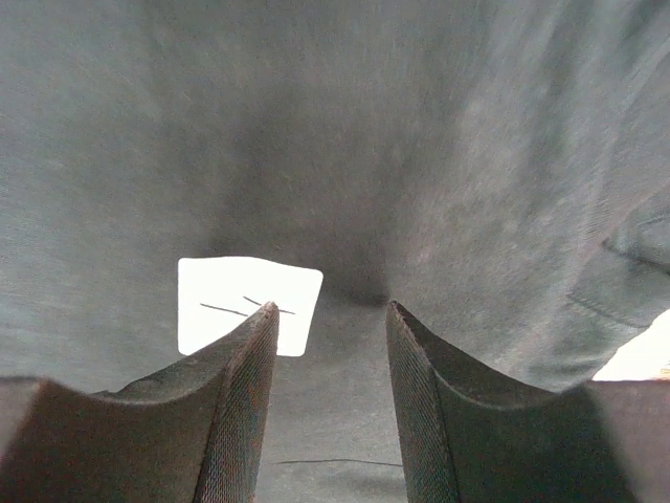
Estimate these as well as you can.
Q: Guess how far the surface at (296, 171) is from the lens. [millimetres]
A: 130 millimeters.
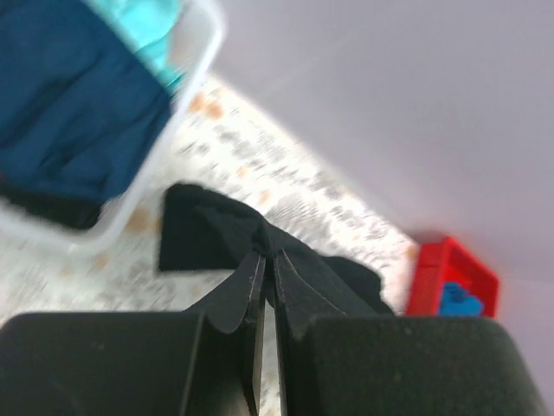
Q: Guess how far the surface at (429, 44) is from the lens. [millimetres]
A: 388 millimeters.
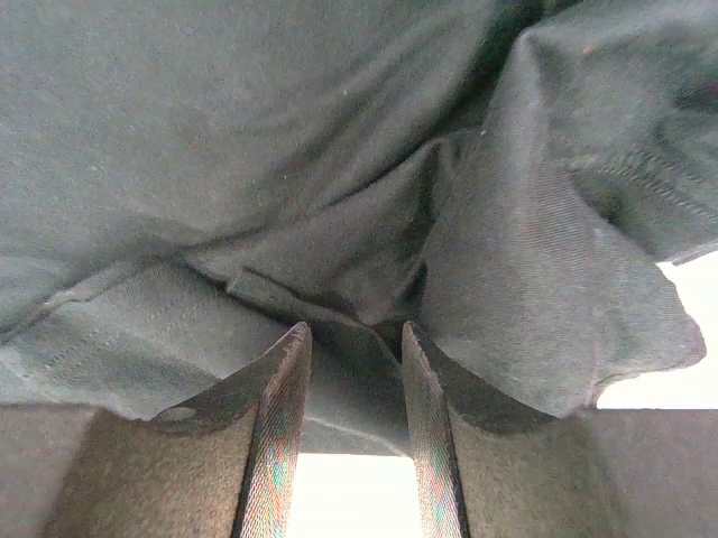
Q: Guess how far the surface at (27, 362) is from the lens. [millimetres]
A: 167 millimeters.
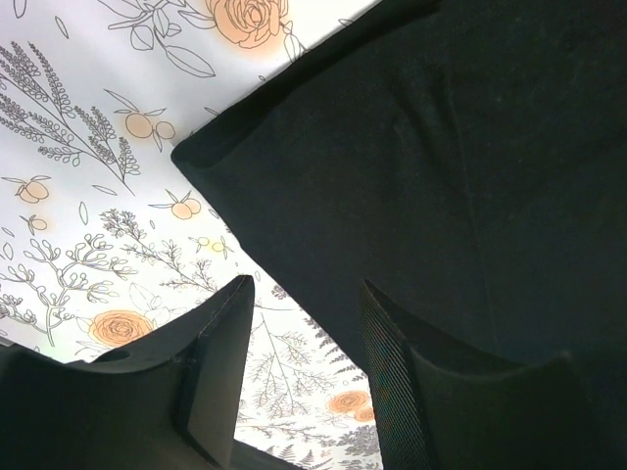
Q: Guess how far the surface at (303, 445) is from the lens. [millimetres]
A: 405 millimeters.
